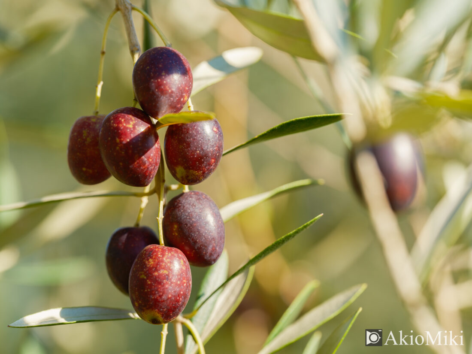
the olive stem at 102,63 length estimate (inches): 1.3
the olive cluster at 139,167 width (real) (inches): 1.4
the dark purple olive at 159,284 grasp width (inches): 0.6
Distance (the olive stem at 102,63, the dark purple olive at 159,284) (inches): 2.8
